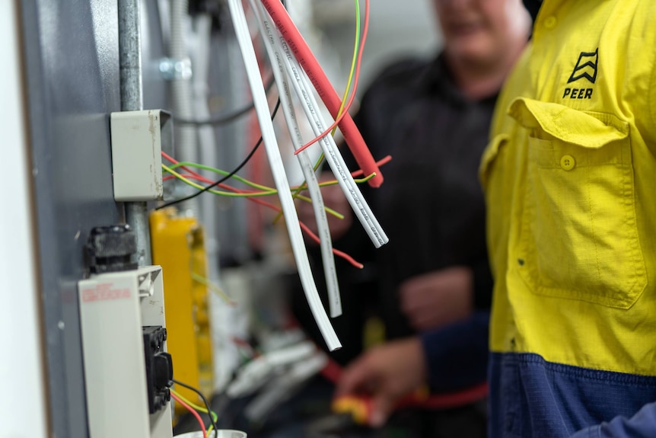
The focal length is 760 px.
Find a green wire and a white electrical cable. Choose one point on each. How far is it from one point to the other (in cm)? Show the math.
Green wire: pixel (251, 183), depth: about 67.0 cm
White electrical cable: pixel (331, 146), depth: about 62.0 cm
Gap across the image: about 7.6 cm
Depth gap = 67.0 - 62.0 = 5.0 cm
Total distance = sqrt(gap across the image^2 + depth gap^2) = sqrt(7.6^2 + 5.0^2) = 9.1 cm
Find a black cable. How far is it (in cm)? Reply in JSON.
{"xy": [227, 176], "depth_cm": 64.7}
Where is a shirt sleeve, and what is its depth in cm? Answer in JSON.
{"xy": [457, 353], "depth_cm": 122.6}
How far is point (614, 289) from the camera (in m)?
0.63
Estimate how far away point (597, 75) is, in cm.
63.6
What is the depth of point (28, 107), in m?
0.53
